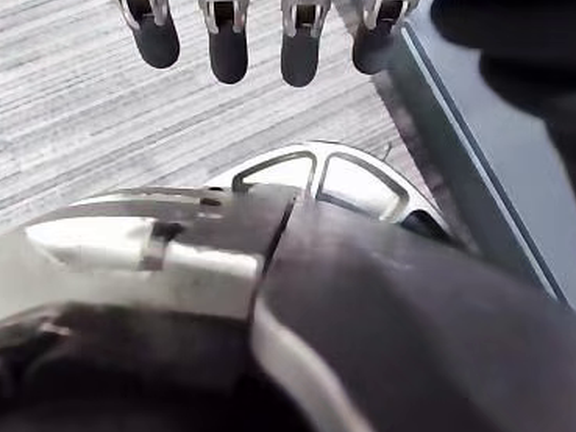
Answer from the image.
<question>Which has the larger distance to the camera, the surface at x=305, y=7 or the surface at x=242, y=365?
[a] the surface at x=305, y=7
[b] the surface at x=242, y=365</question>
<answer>[a] the surface at x=305, y=7</answer>
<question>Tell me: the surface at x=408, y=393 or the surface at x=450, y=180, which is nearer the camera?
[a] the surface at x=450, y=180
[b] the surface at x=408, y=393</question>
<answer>[b] the surface at x=408, y=393</answer>
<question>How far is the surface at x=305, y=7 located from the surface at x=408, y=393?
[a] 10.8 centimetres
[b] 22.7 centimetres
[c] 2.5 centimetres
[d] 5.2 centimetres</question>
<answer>[a] 10.8 centimetres</answer>
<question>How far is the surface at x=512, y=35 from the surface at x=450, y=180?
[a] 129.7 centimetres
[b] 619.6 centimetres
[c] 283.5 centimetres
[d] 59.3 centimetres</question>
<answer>[d] 59.3 centimetres</answer>
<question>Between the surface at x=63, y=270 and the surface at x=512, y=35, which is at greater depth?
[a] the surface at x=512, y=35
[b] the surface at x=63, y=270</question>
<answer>[b] the surface at x=63, y=270</answer>
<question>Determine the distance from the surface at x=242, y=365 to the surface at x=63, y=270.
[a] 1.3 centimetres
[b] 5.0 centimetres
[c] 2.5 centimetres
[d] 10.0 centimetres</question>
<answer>[b] 5.0 centimetres</answer>
